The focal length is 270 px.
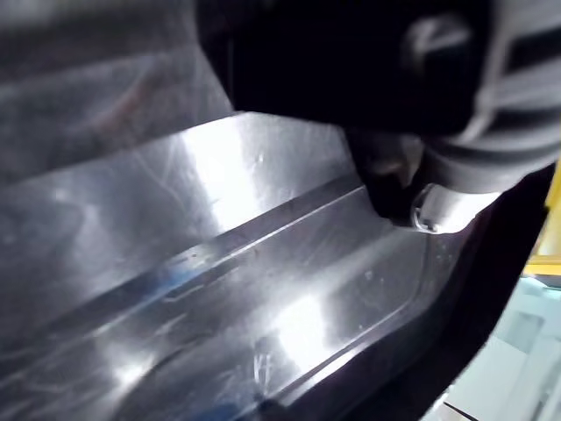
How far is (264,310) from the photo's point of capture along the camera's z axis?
0.278ft

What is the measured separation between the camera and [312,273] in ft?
0.294

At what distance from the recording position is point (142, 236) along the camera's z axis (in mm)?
62

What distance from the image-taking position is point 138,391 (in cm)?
7.3

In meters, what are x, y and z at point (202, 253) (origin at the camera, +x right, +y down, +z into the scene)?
(-0.022, 0.007, 0.071)

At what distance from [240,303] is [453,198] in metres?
0.065

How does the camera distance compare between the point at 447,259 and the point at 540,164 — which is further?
the point at 447,259

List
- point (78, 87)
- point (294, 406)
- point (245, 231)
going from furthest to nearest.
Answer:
1. point (294, 406)
2. point (245, 231)
3. point (78, 87)

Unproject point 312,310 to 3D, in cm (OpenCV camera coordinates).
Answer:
(0.9, 2.9, 9.4)

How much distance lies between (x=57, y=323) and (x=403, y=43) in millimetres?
87

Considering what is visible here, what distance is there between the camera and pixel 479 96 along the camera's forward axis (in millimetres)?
43

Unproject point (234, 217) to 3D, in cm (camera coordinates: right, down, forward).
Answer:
(-1.3, -0.2, 7.1)

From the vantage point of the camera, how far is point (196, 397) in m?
0.082

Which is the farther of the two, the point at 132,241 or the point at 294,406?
the point at 294,406

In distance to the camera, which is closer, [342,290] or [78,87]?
[78,87]

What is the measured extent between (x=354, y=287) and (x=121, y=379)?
0.248 feet

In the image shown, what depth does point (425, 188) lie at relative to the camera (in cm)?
7.6

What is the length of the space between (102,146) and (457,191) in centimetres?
8.1

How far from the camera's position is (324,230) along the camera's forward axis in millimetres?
87

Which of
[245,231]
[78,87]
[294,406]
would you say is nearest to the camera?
[78,87]

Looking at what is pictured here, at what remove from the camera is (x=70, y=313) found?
6.1 centimetres
